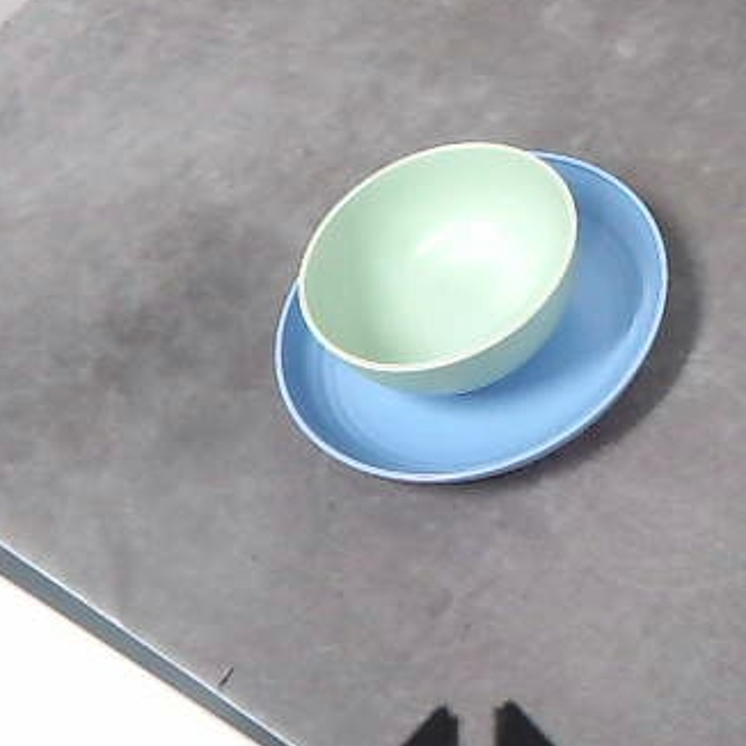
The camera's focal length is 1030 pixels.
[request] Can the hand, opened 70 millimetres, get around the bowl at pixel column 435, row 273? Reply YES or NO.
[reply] NO
